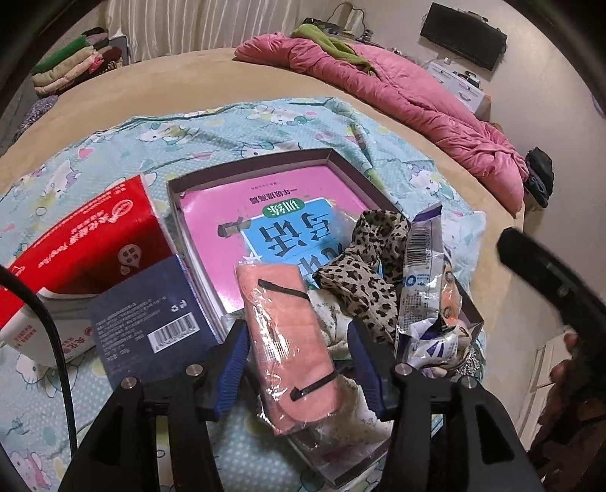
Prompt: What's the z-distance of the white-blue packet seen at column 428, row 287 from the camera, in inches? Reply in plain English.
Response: The z-distance from the camera to the white-blue packet seen at column 428, row 287 is 5 inches.

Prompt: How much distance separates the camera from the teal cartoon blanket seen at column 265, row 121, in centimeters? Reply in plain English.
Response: From where the picture was taken, the teal cartoon blanket seen at column 265, row 121 is about 37 centimeters away.

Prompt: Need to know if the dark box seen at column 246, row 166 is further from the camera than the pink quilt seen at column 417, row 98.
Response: No.

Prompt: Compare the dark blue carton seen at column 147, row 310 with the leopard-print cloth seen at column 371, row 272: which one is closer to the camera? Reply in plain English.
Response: Weighing the dark blue carton seen at column 147, row 310 against the leopard-print cloth seen at column 371, row 272 for camera distance, the nearer is the dark blue carton.

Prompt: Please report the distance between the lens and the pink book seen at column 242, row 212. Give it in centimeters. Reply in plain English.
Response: In camera coordinates, the pink book seen at column 242, row 212 has a depth of 23 centimeters.

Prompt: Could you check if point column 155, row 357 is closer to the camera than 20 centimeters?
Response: Yes.

